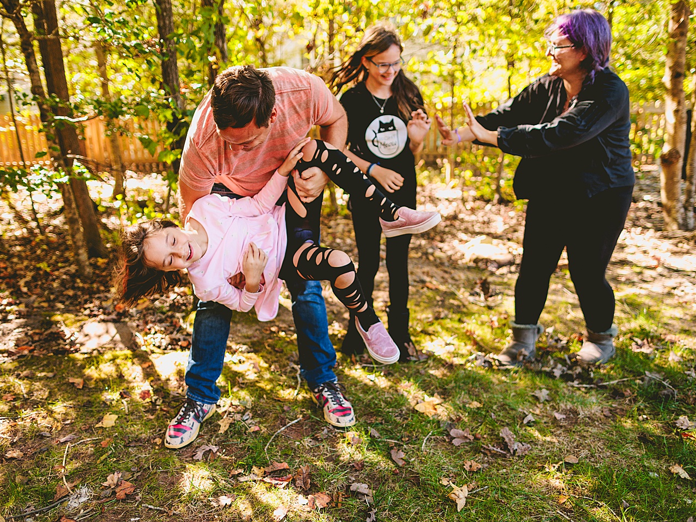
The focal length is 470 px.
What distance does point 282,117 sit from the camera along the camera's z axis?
8.27ft

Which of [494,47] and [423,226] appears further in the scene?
[494,47]

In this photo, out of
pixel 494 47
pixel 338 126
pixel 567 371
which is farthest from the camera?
pixel 494 47

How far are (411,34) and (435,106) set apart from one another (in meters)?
2.01

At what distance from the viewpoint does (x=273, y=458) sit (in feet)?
8.41

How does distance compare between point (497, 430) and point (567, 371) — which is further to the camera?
point (567, 371)

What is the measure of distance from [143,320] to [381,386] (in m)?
2.11

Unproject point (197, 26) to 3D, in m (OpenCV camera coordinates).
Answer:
(-1.15, -1.78, 3.54)

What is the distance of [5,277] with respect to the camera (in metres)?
4.40

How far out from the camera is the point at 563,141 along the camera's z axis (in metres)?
2.73

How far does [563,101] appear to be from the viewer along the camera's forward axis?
9.74 feet

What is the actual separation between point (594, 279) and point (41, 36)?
13.7ft

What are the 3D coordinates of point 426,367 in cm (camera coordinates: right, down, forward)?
(57, 78, 341)

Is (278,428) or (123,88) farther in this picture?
(123,88)

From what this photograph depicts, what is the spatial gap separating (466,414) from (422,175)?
7.56 m

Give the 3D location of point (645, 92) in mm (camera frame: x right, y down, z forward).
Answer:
(4640, -2630, 7251)

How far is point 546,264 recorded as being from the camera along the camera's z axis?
3212 millimetres

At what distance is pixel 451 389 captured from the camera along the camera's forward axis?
10.4ft

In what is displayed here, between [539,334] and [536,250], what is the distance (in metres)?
0.66

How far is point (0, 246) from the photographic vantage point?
5.01 metres

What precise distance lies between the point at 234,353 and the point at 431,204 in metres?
5.44

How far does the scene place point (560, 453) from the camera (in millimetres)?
2604

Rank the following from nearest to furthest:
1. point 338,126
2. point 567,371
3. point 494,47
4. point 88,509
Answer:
point 88,509, point 338,126, point 567,371, point 494,47
